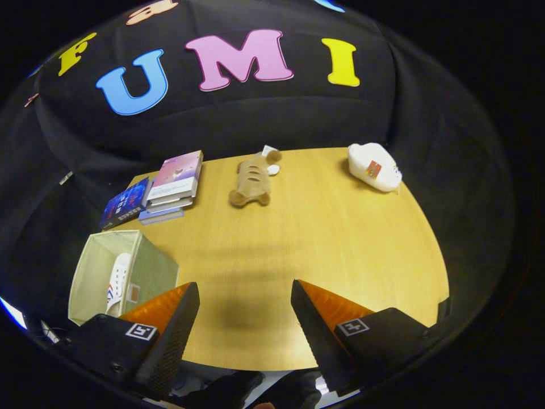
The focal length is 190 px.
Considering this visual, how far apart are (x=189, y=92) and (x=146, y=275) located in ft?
2.26

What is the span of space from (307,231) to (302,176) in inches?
9.17

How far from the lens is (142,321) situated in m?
0.06

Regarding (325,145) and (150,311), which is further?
(325,145)

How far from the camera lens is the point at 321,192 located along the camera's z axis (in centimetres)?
53.2

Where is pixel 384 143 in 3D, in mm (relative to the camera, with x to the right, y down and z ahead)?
(540, -329, 721)

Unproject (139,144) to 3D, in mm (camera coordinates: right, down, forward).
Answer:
(-609, -338, 672)

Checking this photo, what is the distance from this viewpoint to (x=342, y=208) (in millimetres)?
474

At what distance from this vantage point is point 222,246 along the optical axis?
0.44 metres

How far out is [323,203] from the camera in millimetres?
499

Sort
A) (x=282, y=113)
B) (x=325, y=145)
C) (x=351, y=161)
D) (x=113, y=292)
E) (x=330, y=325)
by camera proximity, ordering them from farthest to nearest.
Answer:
1. (x=325, y=145)
2. (x=282, y=113)
3. (x=351, y=161)
4. (x=113, y=292)
5. (x=330, y=325)

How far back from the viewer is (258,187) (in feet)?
1.68

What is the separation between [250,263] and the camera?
0.40m

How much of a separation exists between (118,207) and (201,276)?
47.7 cm

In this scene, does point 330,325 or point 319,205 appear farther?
point 319,205

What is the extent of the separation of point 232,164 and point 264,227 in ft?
1.22

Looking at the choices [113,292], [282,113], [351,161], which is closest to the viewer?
[113,292]

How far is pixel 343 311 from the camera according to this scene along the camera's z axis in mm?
90

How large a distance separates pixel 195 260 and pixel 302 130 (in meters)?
0.65

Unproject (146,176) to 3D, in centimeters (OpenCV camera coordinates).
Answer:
(-61.5, -16.9, 75.7)

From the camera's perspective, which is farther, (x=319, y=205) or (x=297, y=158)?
(x=297, y=158)

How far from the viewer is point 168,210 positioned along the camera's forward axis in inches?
20.27

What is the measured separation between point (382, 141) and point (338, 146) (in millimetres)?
241
